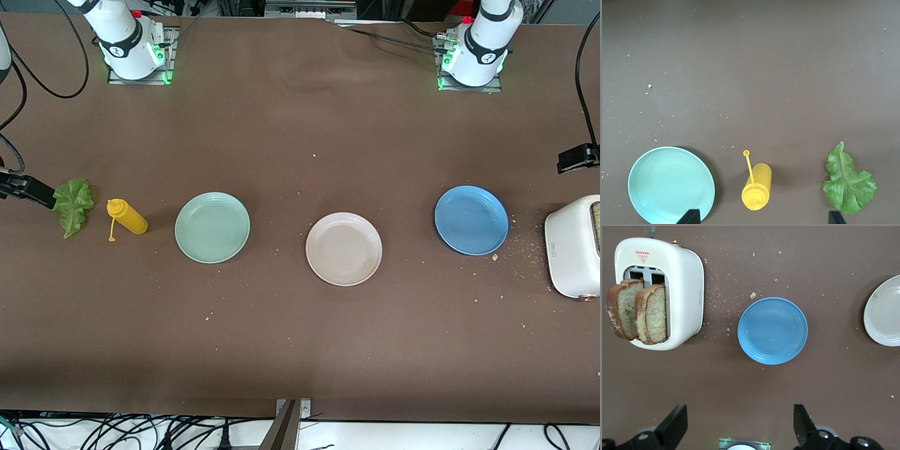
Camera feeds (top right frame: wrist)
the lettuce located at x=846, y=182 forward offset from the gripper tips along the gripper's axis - 12.9 inches.
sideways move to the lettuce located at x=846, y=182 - 6.5 inches right.
